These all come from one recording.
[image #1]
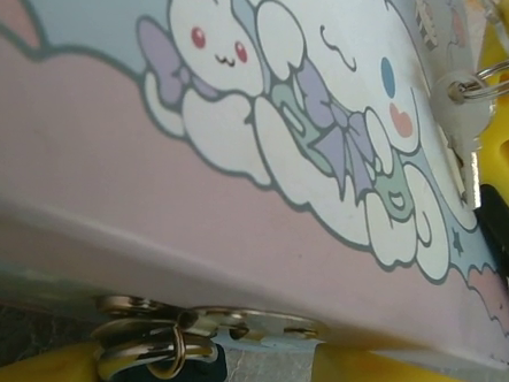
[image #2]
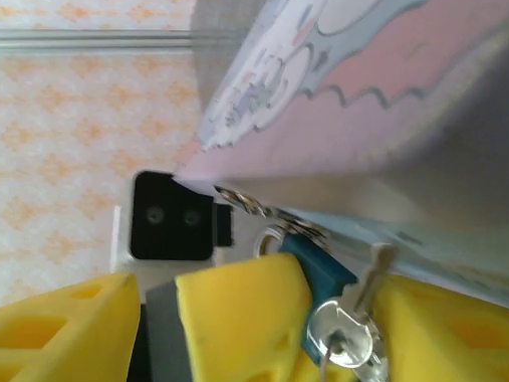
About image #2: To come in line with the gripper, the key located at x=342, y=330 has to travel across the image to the left.
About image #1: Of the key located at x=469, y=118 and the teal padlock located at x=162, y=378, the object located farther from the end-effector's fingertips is the key.
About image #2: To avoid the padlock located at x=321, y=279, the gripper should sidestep left.
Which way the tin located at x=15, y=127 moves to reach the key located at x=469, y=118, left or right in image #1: right.
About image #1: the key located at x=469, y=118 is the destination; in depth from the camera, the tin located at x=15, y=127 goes farther
